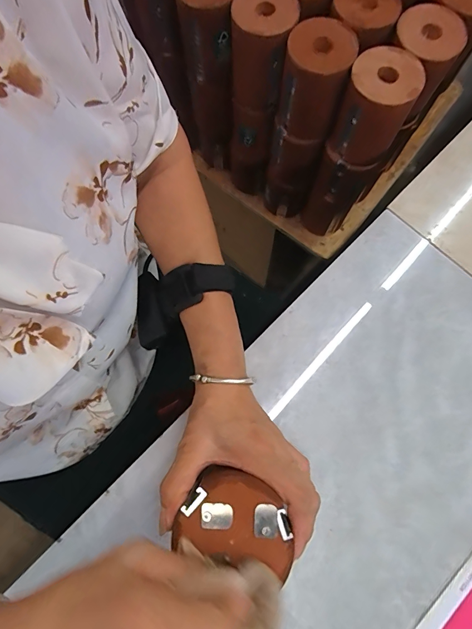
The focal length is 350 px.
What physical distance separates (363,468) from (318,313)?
15.2 centimetres

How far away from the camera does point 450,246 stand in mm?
377

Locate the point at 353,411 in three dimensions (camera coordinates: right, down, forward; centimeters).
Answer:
(11.3, 9.3, 33.8)

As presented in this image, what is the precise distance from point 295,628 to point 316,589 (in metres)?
0.03

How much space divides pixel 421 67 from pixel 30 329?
0.47 m

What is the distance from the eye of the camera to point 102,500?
0.32 metres

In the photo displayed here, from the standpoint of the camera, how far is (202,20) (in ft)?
1.41

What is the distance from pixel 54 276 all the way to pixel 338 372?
26.5 centimetres

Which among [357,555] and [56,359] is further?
[357,555]

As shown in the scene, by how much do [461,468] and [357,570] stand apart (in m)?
0.13

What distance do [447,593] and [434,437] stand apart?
126mm

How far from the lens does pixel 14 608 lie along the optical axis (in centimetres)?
18.5

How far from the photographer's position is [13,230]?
0.557ft

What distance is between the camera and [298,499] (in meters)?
0.23

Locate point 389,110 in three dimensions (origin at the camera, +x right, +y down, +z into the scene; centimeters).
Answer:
(16.7, -22.2, 38.3)

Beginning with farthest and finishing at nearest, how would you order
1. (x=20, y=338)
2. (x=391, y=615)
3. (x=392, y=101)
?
(x=392, y=101), (x=391, y=615), (x=20, y=338)

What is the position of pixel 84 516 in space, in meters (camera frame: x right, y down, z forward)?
(-0.137, 0.183, 0.319)

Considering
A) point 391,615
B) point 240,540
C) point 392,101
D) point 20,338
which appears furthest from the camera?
point 392,101

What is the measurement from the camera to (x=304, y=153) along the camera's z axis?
20.02 inches

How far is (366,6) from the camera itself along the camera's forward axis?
40.6cm

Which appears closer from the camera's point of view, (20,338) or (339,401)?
(20,338)

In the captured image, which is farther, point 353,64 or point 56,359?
point 353,64

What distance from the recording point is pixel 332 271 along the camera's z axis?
0.37 m
